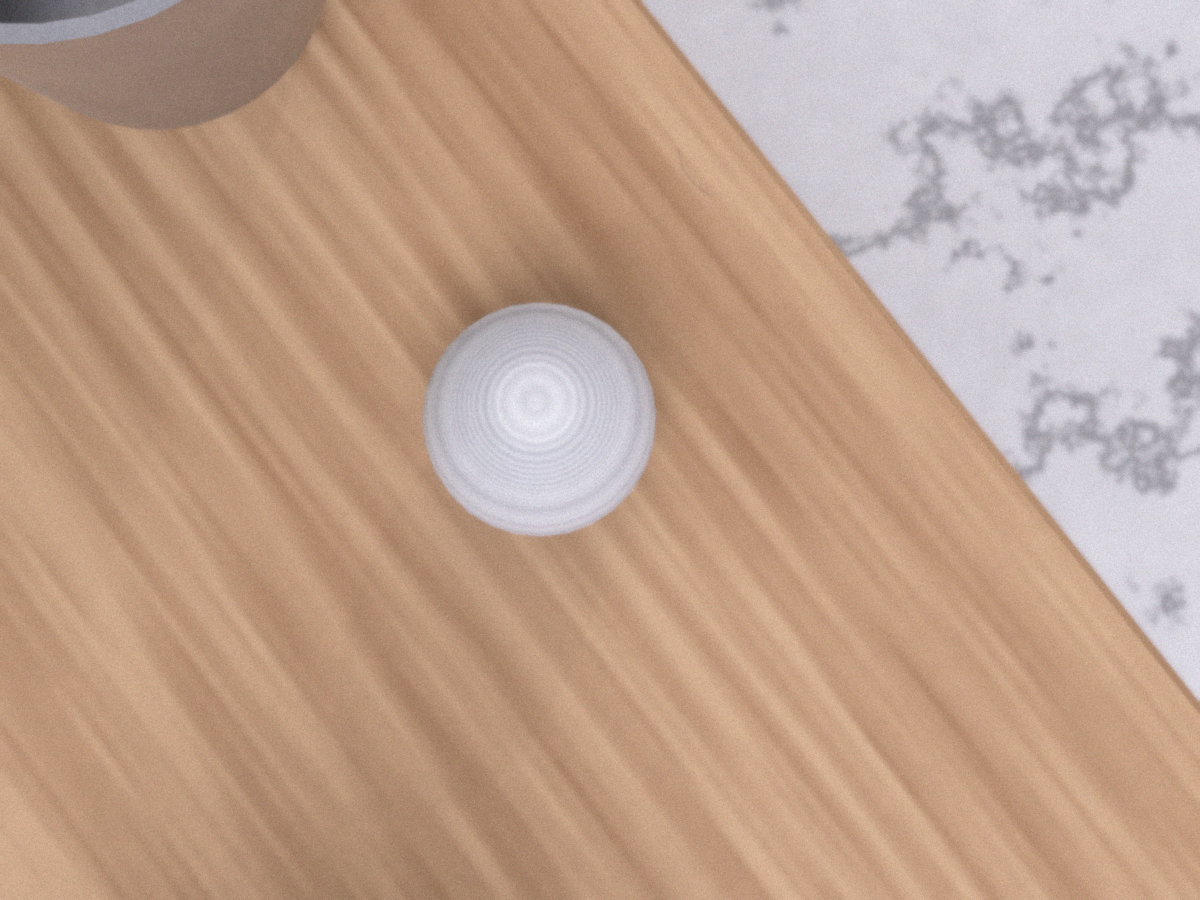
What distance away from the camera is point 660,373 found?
370mm

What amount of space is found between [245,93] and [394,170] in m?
0.030

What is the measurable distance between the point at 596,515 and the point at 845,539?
1.99 inches

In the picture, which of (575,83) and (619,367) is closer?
(619,367)

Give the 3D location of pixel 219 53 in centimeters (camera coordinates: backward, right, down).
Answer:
(-32.8, -6.1, -6.4)

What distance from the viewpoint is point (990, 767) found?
36.0cm

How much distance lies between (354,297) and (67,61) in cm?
8.3

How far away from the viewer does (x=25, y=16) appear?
0.374 meters

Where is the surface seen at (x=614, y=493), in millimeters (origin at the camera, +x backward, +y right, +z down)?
(-340, 2, 7)

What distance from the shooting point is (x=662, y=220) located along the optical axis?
0.373 meters

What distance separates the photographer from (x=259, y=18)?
1.068 ft

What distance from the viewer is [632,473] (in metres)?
0.340

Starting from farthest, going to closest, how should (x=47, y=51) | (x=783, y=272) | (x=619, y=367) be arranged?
(x=783, y=272) → (x=619, y=367) → (x=47, y=51)

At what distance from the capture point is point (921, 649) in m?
0.363

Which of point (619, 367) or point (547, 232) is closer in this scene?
point (619, 367)

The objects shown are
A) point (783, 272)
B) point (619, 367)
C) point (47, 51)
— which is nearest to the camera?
point (47, 51)

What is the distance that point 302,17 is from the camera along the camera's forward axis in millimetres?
356

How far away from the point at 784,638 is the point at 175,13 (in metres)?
0.152

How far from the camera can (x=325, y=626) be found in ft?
1.193

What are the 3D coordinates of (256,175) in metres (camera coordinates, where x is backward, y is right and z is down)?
(-0.375, -0.063, -0.050)

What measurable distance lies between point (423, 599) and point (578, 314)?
0.200ft

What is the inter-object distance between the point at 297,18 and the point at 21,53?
6.7 cm
